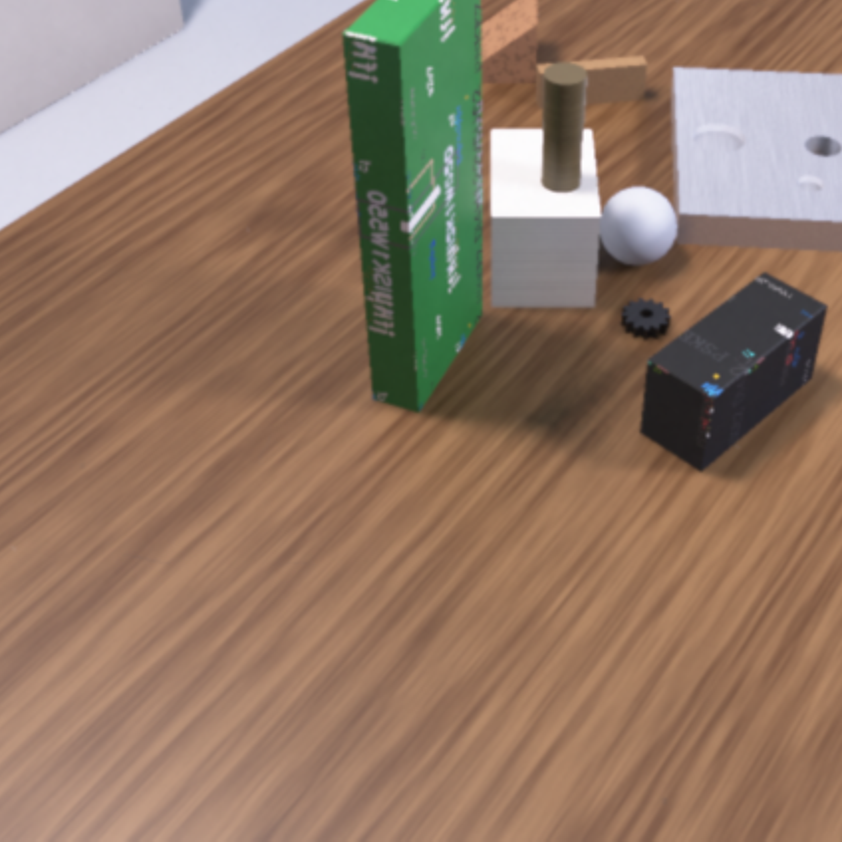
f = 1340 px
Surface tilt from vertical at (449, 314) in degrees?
0°
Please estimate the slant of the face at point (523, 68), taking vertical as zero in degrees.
0°
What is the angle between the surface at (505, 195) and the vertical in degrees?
90°
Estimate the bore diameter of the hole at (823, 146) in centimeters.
2.1 centimeters
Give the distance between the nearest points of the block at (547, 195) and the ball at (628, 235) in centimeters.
0.4 centimeters
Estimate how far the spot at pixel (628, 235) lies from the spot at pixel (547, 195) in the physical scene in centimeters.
5.2 centimeters
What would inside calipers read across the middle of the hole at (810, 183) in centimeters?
1.5 centimeters
